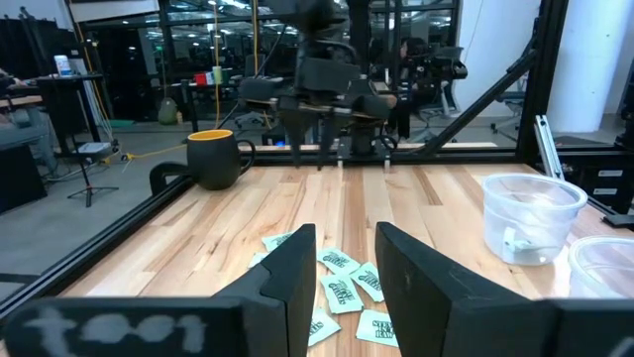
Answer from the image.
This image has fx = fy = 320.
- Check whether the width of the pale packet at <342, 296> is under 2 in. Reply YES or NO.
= YES
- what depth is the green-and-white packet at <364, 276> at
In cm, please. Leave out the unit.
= 37.4
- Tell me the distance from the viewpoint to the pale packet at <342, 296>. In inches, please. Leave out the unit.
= 13.5
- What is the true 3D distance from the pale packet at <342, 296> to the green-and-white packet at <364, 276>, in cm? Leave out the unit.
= 4.3
